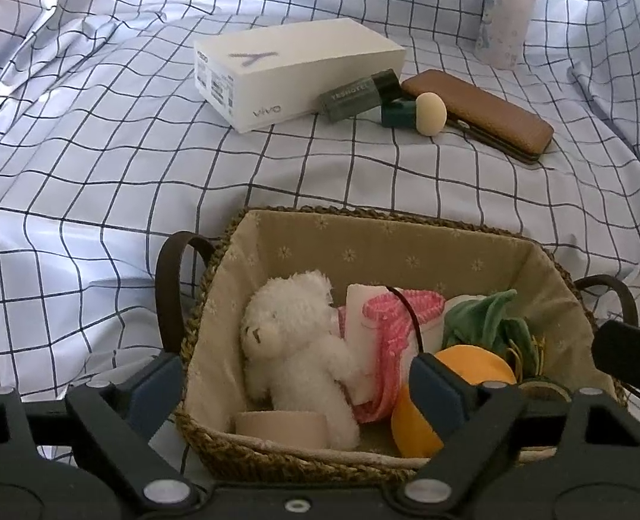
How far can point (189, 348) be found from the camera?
7.71 inches

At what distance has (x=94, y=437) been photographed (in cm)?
6.8

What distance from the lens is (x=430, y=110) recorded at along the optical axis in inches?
13.95

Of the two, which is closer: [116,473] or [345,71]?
[116,473]

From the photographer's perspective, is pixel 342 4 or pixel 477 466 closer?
pixel 477 466

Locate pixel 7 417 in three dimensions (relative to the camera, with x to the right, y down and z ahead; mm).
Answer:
(-62, 32, 69)

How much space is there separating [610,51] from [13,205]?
693 millimetres

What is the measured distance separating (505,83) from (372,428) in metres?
0.43

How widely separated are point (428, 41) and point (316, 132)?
0.29 meters

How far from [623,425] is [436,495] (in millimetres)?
46

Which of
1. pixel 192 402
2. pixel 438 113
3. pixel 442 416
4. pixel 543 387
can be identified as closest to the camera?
pixel 442 416

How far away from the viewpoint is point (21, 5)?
1.045 feet

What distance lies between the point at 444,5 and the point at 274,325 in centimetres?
51.4

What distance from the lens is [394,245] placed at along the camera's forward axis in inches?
12.08

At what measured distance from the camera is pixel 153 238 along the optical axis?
28.9 centimetres

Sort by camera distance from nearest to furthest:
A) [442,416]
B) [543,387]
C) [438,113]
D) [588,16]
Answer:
[442,416]
[543,387]
[438,113]
[588,16]

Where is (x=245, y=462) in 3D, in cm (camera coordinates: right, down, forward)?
(-2.9, 8.1, 16.2)

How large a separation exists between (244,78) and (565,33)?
49.6cm

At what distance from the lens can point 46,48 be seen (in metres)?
0.37

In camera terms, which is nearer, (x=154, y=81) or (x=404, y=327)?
(x=404, y=327)

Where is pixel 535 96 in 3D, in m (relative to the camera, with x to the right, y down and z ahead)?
(0.264, -0.197, 0.467)

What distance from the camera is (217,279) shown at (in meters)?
0.24

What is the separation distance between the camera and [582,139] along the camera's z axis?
0.41 meters
